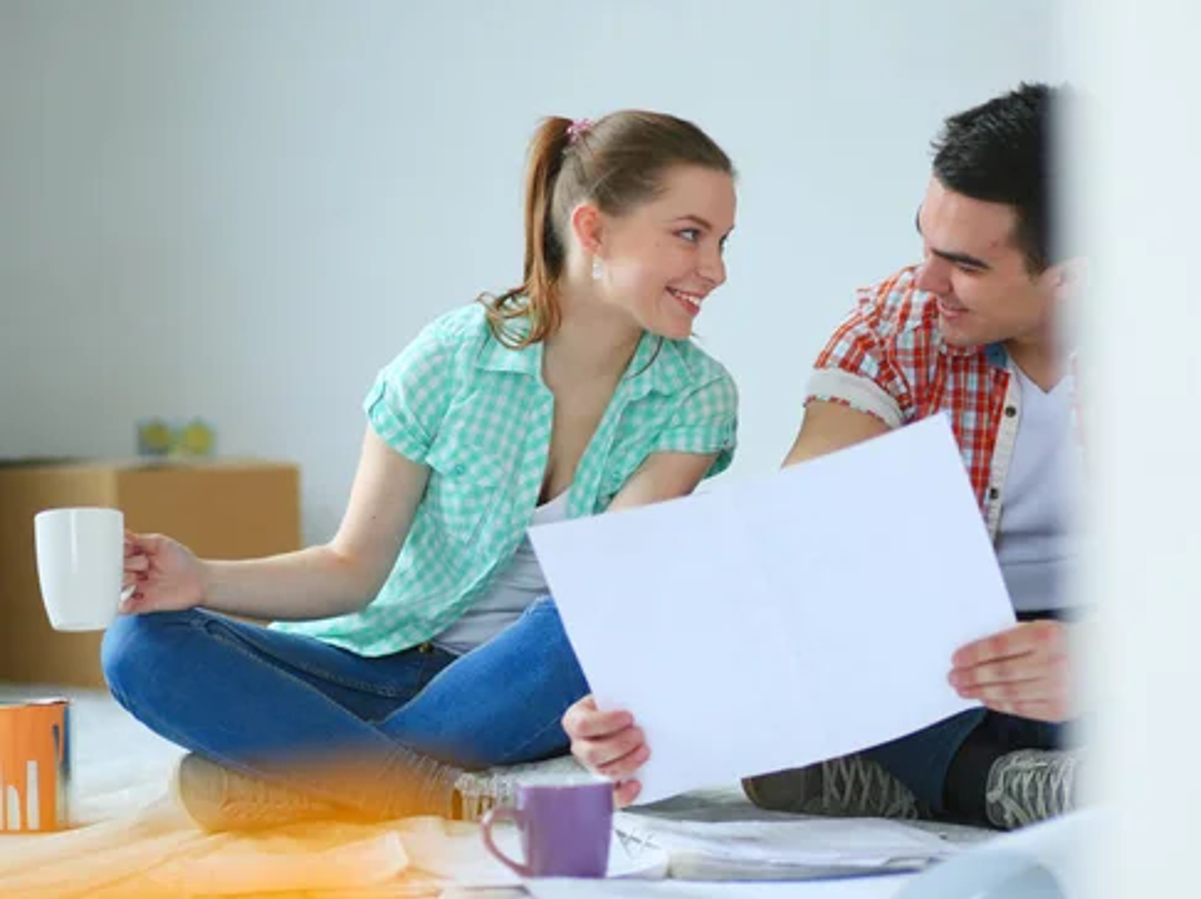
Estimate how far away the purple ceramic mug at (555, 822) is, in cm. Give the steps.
Endpoints: (480, 828), (612, 828)
Real span ≈ 11.0 cm
Span in pixels = 612 - 480 = 132 px
Focal length ≈ 3230 px
Depth = focal length * real span / span in pixels = 3230 * 11.0 / 132 = 269.2 cm
